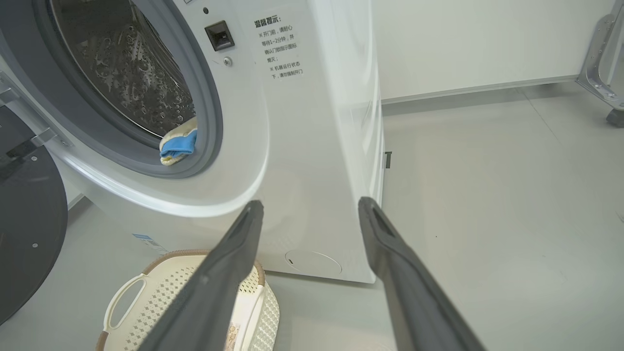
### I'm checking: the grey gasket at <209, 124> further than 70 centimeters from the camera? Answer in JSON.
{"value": false}

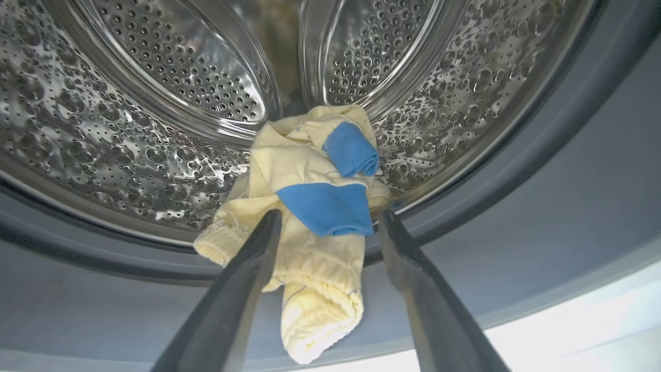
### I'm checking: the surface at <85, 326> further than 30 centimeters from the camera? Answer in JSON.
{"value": false}

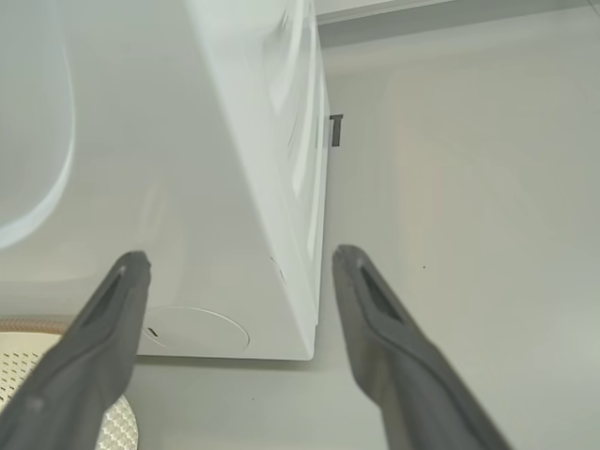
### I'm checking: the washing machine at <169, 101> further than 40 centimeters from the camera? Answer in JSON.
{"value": false}

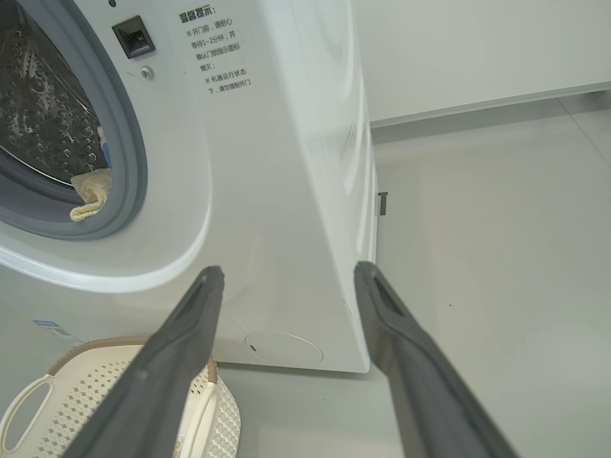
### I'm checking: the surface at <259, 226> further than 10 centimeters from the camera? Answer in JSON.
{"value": true}

